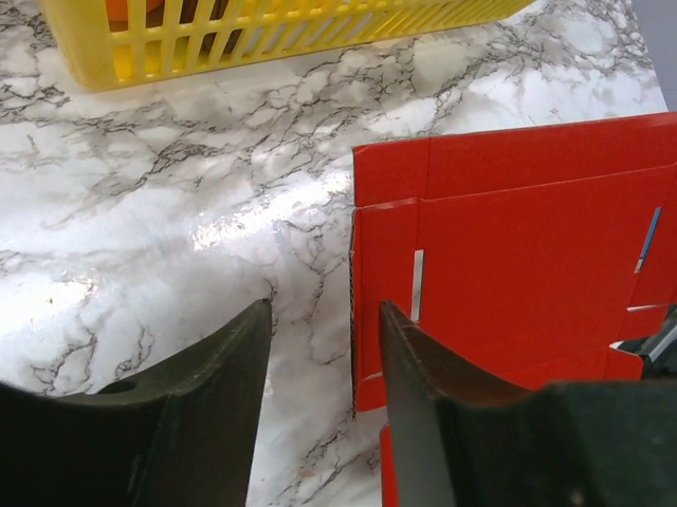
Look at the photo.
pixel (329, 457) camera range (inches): 11
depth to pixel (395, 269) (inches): 6
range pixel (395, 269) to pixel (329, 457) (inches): 7
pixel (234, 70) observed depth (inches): 11
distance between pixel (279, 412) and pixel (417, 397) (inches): 8
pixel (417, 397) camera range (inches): 3
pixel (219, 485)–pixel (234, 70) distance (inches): 10
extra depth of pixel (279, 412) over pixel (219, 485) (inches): 7
